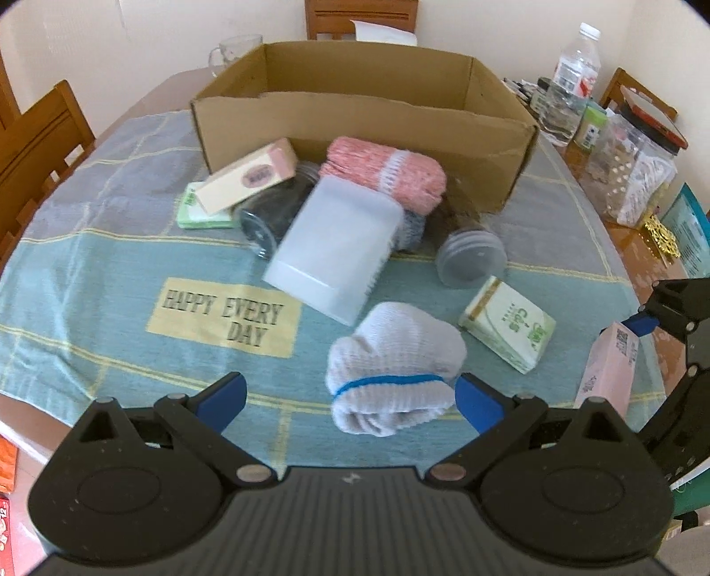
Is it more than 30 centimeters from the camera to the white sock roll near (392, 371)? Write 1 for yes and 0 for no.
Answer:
0
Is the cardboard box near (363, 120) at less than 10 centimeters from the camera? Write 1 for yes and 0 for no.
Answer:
0
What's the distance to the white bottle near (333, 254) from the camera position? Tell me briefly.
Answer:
The white bottle near (333, 254) sits about 19.8 centimeters away.
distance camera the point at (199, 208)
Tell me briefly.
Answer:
Approximately 26.3 centimeters.
